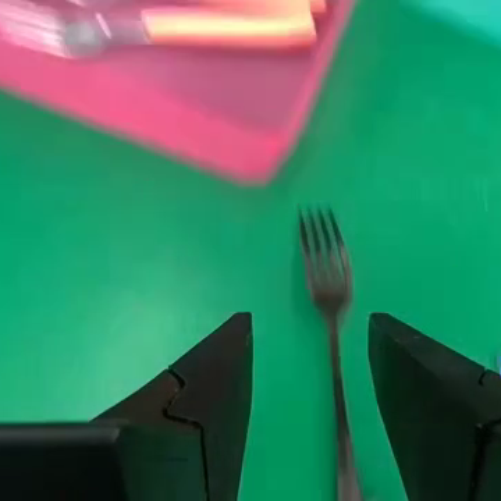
[request] Relative to my fingertips, how far to the side is the dark fork at pixel (329, 284)? Use a full sentence.
[reply] With respect to the gripper tips, the lateral displacement of the dark fork at pixel (329, 284) is 23 millimeters right.
[request] Please tell me the depth of the dark fork at pixel (329, 284) as seen from the camera. Use a full sentence.
[reply] From where the picture was taken, the dark fork at pixel (329, 284) is about 258 millimeters away.
